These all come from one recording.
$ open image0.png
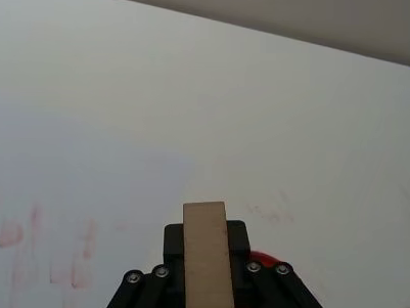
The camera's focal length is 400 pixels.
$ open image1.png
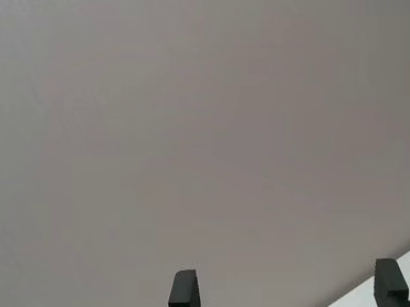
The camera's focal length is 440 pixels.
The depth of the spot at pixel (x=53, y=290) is thirty-five centimetres.
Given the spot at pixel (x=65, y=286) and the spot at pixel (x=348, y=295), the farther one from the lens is the spot at pixel (x=348, y=295).
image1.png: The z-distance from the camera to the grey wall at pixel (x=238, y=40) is thirty-six centimetres.
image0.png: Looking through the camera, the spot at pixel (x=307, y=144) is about twenty-eight centimetres away.
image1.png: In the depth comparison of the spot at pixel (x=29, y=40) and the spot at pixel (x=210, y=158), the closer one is the spot at pixel (x=29, y=40).
